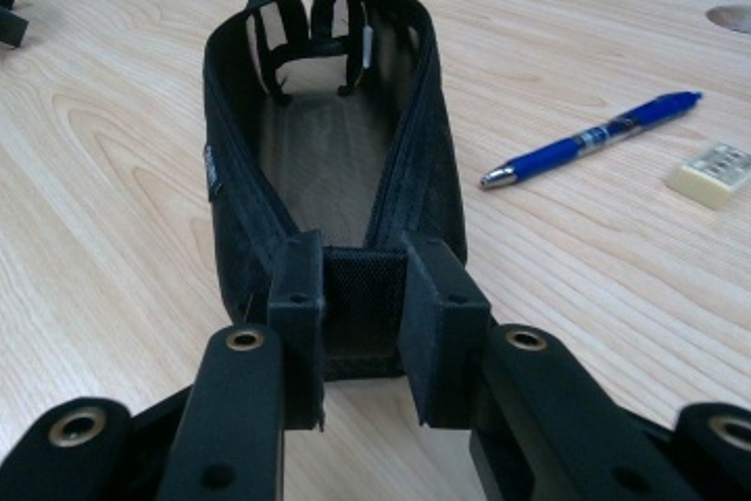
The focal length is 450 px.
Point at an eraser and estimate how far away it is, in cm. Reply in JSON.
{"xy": [716, 172], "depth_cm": 20.1}
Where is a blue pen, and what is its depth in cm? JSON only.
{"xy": [670, 105], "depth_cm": 24.2}
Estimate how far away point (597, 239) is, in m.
0.196
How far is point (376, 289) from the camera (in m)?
0.095
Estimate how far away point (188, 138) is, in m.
0.266
